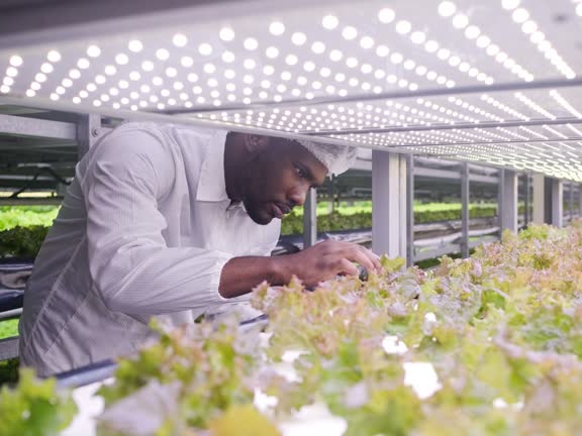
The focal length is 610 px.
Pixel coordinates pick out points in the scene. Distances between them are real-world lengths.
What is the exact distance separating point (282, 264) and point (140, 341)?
76cm

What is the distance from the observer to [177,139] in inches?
102

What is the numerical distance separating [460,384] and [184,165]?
1.78m

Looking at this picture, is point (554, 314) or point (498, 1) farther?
point (554, 314)

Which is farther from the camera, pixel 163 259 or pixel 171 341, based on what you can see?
pixel 163 259

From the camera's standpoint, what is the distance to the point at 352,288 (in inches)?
70.6

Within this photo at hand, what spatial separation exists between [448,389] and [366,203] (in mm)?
10664

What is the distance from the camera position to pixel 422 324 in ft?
5.18

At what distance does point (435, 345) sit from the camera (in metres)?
1.44

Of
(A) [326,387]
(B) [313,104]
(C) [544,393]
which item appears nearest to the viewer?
(C) [544,393]

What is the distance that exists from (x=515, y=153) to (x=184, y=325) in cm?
332

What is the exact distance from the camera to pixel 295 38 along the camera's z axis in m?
1.16

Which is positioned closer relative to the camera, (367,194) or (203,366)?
(203,366)

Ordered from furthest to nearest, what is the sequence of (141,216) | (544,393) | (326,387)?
1. (141,216)
2. (326,387)
3. (544,393)

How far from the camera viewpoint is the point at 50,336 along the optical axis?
244cm

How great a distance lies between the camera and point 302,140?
8.27 ft

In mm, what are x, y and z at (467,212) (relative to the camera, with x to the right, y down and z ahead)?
(2120, -67, 7222)

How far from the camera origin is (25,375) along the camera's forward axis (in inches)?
37.0

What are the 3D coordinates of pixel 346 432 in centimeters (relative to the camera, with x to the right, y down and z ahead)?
(9, 35, 100)

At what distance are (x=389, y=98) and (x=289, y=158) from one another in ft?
2.85

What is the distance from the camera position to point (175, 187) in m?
2.51

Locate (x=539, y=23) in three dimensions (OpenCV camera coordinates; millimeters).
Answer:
(453, -355, 1091)

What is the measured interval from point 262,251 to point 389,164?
136 cm
